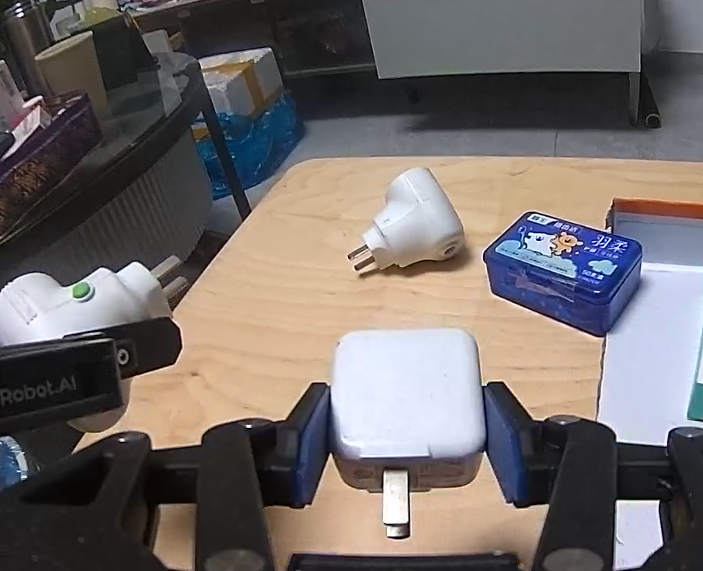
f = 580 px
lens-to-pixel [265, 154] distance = 1370 mm
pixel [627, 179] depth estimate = 433 mm
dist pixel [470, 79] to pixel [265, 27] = 608 mm
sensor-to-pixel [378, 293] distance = 395 mm
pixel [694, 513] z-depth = 63 mm
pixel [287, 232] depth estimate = 483 mm
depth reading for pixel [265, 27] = 1398 mm
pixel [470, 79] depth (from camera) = 1586 mm
